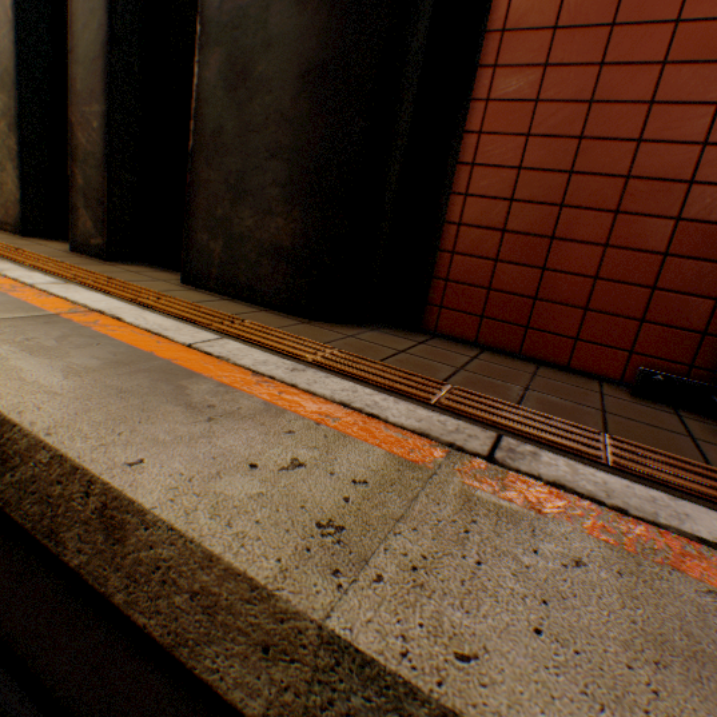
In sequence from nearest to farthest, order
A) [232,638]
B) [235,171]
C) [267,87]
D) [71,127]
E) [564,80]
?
1. [232,638]
2. [564,80]
3. [267,87]
4. [235,171]
5. [71,127]

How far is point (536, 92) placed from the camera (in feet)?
8.27

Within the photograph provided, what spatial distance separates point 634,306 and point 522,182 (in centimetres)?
98

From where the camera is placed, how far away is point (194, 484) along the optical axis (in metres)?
1.02

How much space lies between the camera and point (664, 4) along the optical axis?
7.21 feet

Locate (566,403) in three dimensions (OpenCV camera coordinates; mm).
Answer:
(993, 215, 2096)

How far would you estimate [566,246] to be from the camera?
102 inches

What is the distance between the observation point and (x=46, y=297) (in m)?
2.34

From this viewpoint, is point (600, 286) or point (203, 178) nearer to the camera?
point (600, 286)

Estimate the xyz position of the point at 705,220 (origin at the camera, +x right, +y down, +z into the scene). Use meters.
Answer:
(1.82, -0.73, 2.29)

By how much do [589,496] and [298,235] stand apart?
2.19 meters

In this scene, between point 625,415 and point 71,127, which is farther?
point 71,127

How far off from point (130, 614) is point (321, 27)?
294cm

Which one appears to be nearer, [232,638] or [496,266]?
[232,638]

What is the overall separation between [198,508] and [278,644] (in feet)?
1.05

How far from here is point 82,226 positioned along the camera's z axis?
12.5ft

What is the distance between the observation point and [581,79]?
2410mm

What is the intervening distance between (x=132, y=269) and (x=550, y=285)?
10.8 feet

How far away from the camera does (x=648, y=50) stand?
2.26 meters

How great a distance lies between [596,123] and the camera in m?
2.42

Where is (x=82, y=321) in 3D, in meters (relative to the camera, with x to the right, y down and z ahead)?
(-1.36, -0.19, 2.05)

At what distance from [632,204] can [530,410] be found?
4.78 feet

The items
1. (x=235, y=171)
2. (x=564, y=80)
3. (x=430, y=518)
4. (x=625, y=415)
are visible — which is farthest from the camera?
(x=235, y=171)
